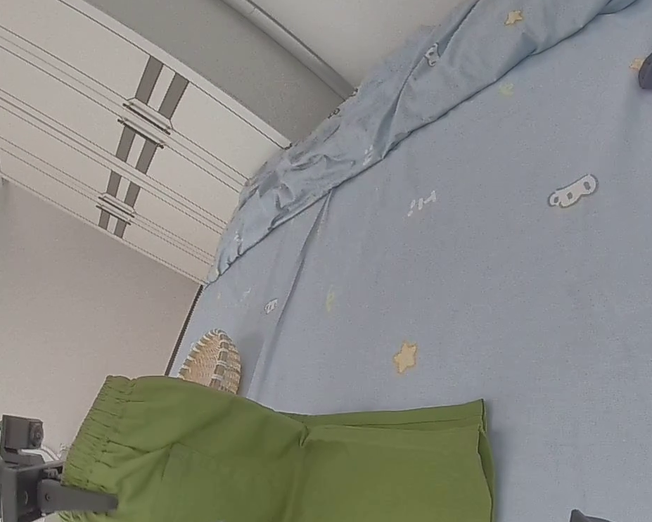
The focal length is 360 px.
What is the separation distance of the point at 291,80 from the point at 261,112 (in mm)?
301

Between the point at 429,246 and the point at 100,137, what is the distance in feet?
6.180

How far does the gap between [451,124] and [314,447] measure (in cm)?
53.7

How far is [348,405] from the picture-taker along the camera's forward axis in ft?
1.320

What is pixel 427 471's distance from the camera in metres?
0.259

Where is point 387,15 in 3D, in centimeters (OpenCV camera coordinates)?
(21.9, -105.9, 145.6)

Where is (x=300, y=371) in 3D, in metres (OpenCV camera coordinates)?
(-0.041, 0.162, 0.531)

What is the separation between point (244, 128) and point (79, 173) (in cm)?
117.3

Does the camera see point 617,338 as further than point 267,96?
No

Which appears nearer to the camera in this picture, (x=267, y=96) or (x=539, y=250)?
(x=539, y=250)

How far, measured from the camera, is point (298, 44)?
1654mm

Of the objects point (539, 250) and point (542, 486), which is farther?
point (539, 250)

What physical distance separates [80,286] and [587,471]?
12.364 feet

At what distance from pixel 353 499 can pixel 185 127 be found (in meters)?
1.633

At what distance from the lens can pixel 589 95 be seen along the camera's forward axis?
362 millimetres

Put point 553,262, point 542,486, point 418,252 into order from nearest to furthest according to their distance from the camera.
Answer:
1. point 542,486
2. point 553,262
3. point 418,252

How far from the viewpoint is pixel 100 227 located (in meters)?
2.431

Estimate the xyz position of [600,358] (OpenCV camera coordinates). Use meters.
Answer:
(0.194, 0.061, 0.206)

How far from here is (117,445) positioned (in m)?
0.297

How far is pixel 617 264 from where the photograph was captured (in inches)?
9.24

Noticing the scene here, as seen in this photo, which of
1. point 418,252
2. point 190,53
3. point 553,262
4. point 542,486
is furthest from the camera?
point 190,53

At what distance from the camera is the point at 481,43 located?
1.854 feet

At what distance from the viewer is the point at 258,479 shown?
345 millimetres
